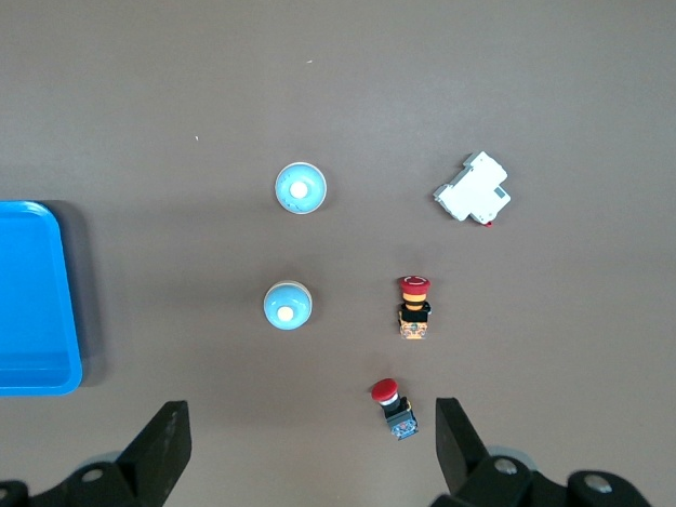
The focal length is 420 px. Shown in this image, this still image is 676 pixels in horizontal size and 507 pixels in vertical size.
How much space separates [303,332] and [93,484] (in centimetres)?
47.5

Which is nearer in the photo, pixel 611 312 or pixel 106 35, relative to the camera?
pixel 106 35

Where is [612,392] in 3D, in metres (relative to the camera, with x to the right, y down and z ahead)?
(0.386, 0.196, 0.580)

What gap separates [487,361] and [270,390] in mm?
305

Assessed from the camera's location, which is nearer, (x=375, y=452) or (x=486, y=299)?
(x=486, y=299)

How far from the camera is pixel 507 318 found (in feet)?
1.84

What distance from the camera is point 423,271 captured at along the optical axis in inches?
21.65

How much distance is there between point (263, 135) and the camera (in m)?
0.52

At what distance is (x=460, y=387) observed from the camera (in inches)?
22.98

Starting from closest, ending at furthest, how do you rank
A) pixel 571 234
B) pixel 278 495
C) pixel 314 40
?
pixel 314 40
pixel 571 234
pixel 278 495

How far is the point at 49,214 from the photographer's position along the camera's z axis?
0.51 m

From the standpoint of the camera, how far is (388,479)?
61.9 cm

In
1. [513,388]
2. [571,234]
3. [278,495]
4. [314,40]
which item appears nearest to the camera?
[314,40]

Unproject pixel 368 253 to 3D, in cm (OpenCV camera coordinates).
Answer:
(3.9, 0.0, 54.7)

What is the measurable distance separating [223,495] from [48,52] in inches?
25.59

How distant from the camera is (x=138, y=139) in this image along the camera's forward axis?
52.3 cm

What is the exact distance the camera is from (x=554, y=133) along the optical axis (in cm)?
50.9

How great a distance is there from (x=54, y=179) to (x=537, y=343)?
2.206 feet

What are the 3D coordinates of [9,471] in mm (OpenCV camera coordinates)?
(-497, 331, 630)

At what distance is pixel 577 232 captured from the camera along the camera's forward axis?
1.752 feet

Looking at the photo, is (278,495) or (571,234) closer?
(571,234)

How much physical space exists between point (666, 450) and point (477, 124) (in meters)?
0.54

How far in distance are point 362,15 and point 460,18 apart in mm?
114
